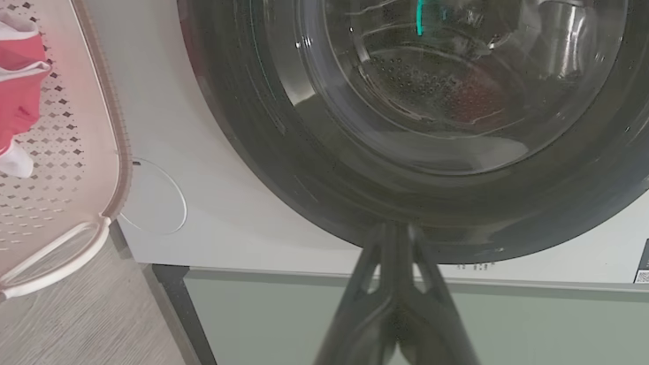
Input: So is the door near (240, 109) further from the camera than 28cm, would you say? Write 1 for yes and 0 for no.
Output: 1
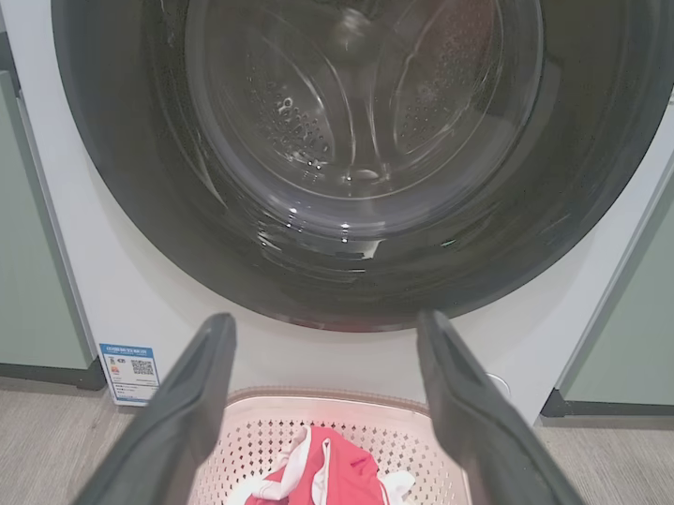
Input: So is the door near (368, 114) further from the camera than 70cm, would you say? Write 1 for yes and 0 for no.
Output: 0
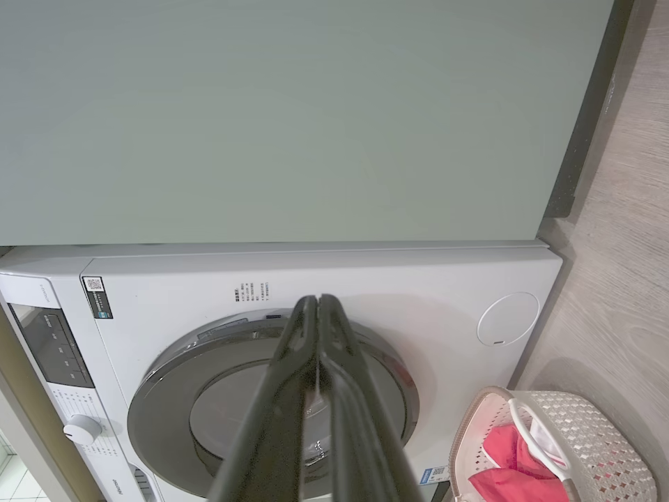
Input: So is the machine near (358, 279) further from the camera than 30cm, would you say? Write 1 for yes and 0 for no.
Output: 1
